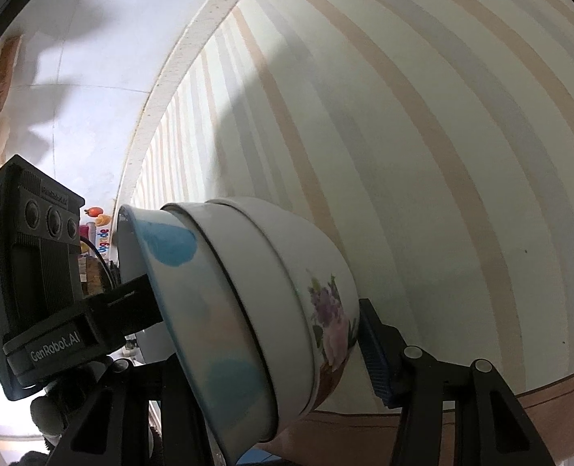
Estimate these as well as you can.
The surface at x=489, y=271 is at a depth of 8.3 centimeters.
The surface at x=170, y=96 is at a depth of 38.1 centimeters.
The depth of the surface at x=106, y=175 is 51.4 centimeters.
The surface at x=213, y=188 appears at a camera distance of 24.7 centimeters.
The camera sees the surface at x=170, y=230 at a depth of 6.7 centimeters.
